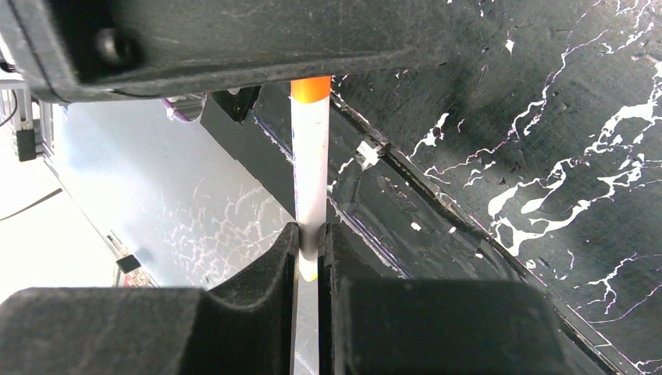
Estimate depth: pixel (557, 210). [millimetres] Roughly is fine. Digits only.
209
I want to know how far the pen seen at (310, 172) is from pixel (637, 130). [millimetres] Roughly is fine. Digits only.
180
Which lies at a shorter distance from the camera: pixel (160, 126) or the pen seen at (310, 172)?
pen seen at (310, 172)
